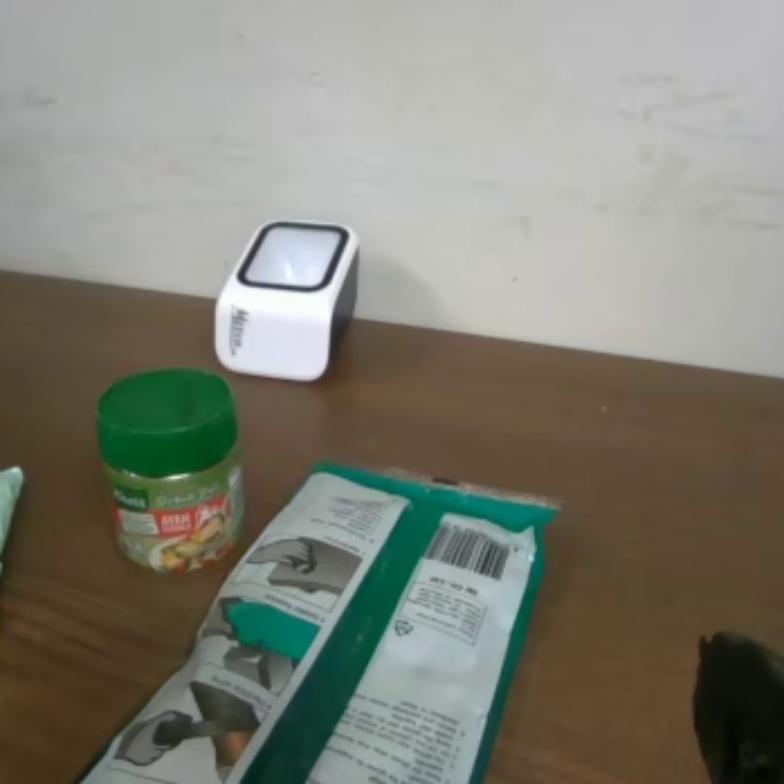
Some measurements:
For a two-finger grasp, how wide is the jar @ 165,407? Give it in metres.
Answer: Approximately 0.062 metres
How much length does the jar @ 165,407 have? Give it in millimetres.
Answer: Approximately 98 millimetres
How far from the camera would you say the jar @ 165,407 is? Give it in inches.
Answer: Approximately 13.4 inches
